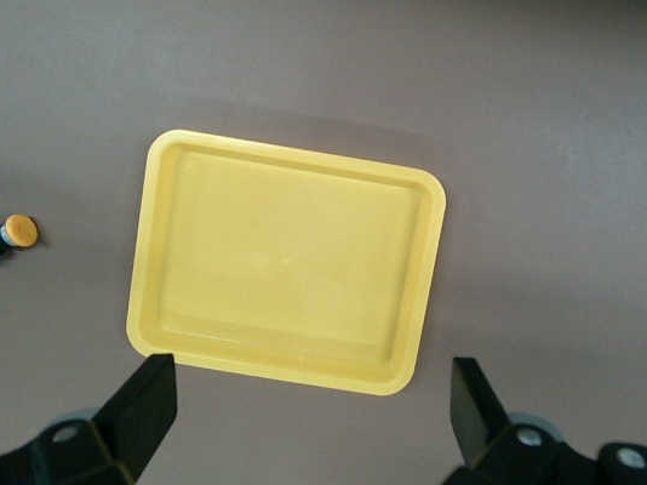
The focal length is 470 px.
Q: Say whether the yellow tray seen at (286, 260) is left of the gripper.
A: Yes.
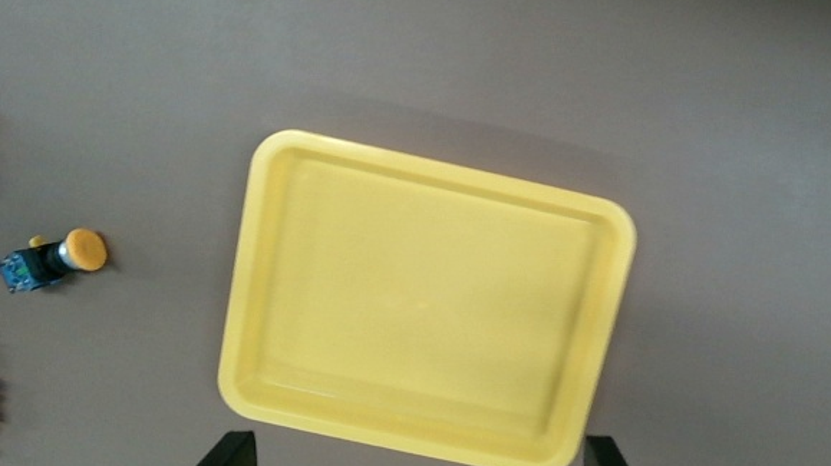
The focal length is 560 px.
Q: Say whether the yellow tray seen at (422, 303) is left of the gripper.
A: Yes.
